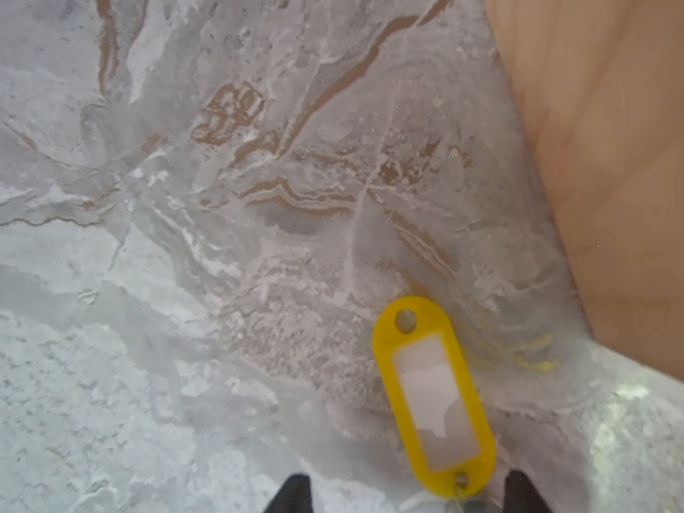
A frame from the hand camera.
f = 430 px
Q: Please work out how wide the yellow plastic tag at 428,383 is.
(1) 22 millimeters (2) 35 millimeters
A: (1) 22 millimeters
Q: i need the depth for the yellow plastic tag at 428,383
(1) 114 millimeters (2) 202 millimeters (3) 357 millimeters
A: (1) 114 millimeters
